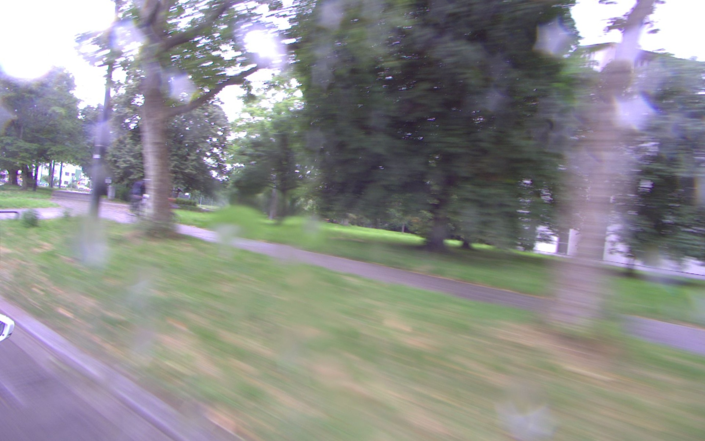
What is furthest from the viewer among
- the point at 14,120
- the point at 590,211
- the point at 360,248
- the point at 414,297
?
the point at 14,120

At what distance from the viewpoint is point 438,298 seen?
589 centimetres

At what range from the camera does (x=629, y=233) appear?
14341mm

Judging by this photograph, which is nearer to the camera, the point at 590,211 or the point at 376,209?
the point at 590,211

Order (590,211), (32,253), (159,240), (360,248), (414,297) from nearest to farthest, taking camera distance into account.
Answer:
(590,211)
(414,297)
(32,253)
(159,240)
(360,248)

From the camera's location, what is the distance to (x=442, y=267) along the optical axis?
10194mm

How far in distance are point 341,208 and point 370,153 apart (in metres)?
3.63

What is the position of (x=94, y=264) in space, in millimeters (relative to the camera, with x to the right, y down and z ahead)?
(-4567, 574, 6386)

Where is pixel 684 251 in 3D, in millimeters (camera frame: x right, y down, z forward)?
(12461, 750, 13648)

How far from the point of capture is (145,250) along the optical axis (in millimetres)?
7975

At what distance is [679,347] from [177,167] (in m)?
36.2

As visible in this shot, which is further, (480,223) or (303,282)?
(480,223)

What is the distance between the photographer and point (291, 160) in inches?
881

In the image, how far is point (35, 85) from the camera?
28501mm

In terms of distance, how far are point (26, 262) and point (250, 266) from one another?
12.3 ft

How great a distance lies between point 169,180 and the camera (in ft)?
31.8

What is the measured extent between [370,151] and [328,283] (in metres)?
6.60

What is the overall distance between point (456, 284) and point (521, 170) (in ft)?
17.2

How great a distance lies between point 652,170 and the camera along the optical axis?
47.6 feet

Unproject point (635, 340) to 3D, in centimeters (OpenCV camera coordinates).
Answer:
(356, 133, 459)

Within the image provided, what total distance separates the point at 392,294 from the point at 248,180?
16463 mm

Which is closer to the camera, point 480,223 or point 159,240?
point 159,240

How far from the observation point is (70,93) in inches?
1292
